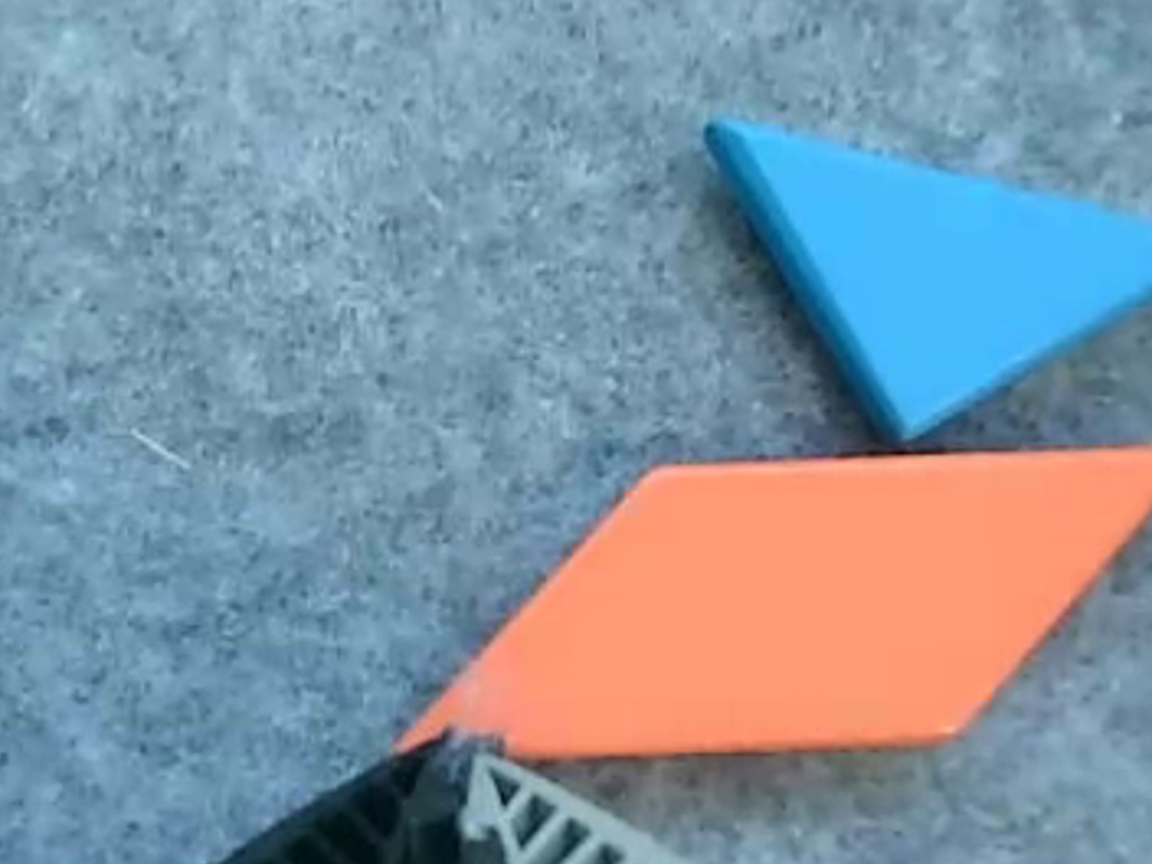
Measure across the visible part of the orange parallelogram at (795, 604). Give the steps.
True size ≈ 2.4 cm
Edges: (790, 463), (801, 748)
Apparent size = √((801 − 790)² + (748 − 463)²) = 285 px
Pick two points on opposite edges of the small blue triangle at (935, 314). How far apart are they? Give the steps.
True size ≈ 2.3 cm
Edges: (907, 435), (968, 177)
Apparent size = √((968 − 907)² + (435 − 177)²) = 265 px
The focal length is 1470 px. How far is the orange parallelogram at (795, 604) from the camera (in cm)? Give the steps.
Distance from the camera = focal length × true size ÷ apparent size = 1470 × 2.4 ÷ 285 = 12.4 cm
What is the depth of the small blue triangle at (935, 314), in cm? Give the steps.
Distance from the camera = focal length × true size ÷ apparent size = 1470 × 2.3 ÷ 265 = 12.8 cm
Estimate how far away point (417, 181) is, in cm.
14.0
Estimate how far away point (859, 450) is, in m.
0.14
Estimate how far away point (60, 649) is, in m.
0.14
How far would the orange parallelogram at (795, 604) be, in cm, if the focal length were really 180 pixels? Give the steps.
Distance from the camera = focal length × true size ÷ apparent size = 180 × 2.4 ÷ 285 = 1.5 cm
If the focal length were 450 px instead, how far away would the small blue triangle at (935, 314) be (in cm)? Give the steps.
Distance from the camera = focal length × true size ÷ apparent size = 450 × 2.3 ÷ 265 = 3.9 cm
